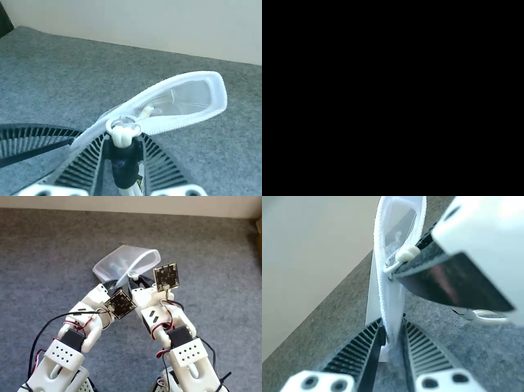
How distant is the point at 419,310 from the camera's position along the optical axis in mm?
276

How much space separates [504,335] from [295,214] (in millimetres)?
394

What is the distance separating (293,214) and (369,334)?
344 mm

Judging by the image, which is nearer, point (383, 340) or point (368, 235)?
point (383, 340)

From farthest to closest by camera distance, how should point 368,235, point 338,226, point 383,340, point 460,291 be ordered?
point 368,235
point 338,226
point 383,340
point 460,291

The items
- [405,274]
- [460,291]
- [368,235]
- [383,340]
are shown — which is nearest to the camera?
[460,291]

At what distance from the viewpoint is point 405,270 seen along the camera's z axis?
0.302 feet

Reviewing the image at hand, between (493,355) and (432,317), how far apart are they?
3.42 inches

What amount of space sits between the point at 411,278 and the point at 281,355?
43.6 centimetres

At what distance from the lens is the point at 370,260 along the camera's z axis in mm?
425

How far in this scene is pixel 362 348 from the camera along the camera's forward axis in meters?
0.10

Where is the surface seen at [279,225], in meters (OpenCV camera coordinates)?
(-0.212, -0.129, 0.346)

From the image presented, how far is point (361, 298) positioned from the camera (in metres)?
0.37

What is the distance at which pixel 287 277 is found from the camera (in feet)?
1.29

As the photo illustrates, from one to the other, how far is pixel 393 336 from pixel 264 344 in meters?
0.44

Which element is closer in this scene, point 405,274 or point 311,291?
point 405,274

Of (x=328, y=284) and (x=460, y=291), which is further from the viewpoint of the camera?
(x=328, y=284)

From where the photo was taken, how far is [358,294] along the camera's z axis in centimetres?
37.8

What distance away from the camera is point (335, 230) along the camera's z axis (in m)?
0.40

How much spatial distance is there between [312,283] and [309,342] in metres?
0.13

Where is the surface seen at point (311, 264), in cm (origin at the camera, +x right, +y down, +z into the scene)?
(-18.0, -6.5, 40.7)

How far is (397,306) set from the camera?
4.85 inches

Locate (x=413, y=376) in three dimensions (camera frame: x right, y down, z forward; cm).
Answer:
(0.9, 3.5, 7.9)
